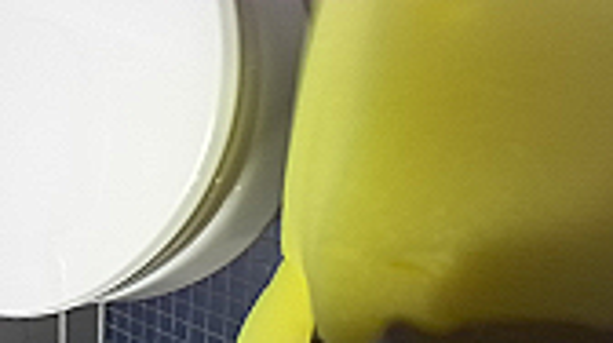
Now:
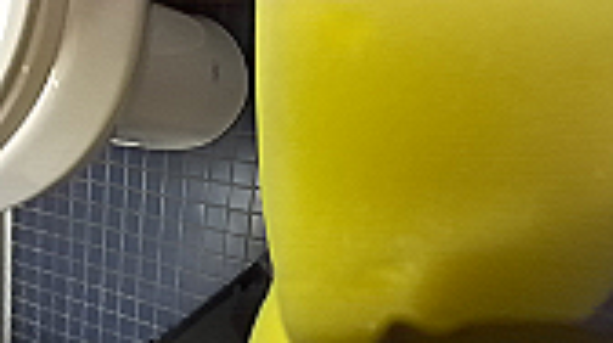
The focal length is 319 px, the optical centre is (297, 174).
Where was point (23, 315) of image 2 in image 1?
out of view
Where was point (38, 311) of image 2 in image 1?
out of view
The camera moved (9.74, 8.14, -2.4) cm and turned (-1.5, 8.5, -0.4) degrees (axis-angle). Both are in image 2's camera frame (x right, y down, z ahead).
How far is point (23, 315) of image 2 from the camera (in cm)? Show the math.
In image 1: out of view, so can't triangulate
Estimated depth ≈ 82.5 cm
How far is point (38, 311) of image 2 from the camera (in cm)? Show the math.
In image 1: out of view, so can't triangulate
Estimated depth ≈ 81.1 cm
